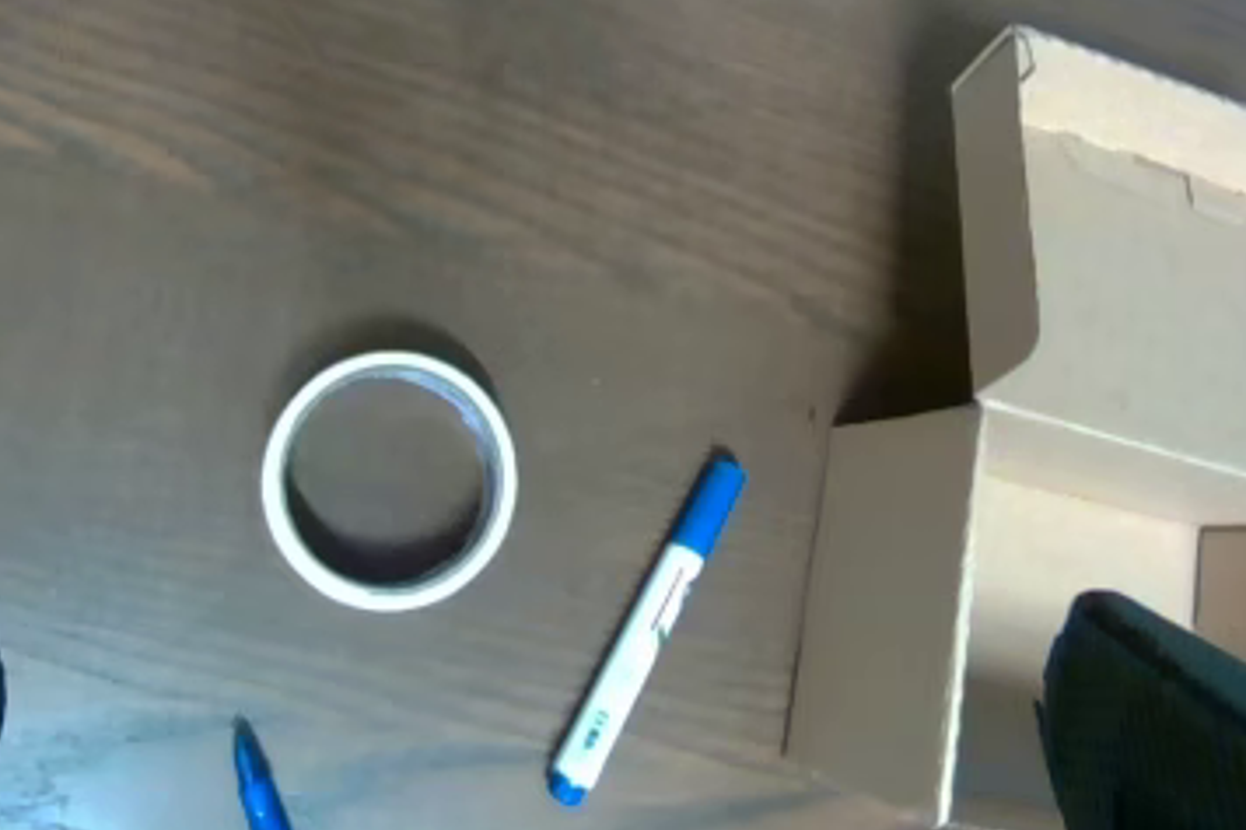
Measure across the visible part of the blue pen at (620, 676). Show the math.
Physical span ~ 14.1 cm
Endpoints: (559, 798), (730, 457)
Span in the image = sqrt((730 - 559)**2 + (798 - 457)**2) = 381 px
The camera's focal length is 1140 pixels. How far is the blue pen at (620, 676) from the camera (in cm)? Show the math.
Distance from the camera = focal length * physical span / span in the image = 1140 * 14.1 / 381 = 42.2 cm
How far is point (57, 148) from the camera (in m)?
0.424
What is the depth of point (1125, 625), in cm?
8.5
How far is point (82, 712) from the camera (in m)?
0.387
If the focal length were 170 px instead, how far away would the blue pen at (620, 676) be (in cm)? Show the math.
Distance from the camera = focal length * physical span / span in the image = 170 * 14.1 / 381 = 6.3 cm
